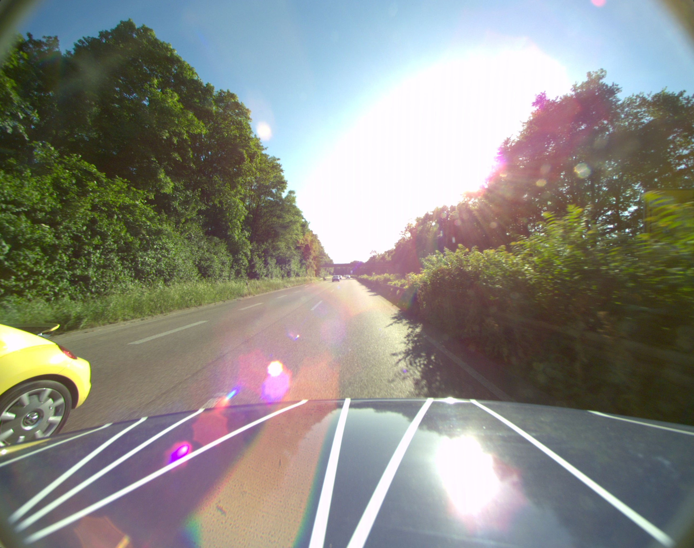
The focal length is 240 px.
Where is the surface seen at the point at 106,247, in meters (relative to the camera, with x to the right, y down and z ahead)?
(-10.63, -1.29, 10.69)

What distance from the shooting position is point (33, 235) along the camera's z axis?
26.7ft

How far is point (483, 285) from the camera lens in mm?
5182

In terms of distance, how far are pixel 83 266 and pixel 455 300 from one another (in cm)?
1380

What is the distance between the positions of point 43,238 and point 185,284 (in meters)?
6.03

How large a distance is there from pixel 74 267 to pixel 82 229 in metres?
1.52

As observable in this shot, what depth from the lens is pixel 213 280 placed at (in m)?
19.0

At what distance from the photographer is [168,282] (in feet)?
47.5

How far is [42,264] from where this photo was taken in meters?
8.36

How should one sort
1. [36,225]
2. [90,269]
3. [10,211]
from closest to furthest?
[10,211], [36,225], [90,269]

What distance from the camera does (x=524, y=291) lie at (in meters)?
3.82

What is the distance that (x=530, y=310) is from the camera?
156 inches

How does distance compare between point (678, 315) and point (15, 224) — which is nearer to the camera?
point (678, 315)

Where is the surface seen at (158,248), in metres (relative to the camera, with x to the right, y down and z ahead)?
(-10.46, -1.57, 13.46)

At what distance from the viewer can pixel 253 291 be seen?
22315 mm

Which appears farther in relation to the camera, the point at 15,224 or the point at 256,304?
the point at 256,304

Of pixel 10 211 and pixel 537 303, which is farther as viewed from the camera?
pixel 10 211

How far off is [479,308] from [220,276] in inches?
859

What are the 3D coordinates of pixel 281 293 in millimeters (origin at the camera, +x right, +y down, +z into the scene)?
(-6692, 1657, 24225)

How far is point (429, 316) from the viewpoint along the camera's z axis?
787 cm

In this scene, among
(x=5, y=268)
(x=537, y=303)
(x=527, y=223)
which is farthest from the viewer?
(x=527, y=223)

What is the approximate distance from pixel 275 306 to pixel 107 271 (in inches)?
300

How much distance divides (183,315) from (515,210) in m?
30.5
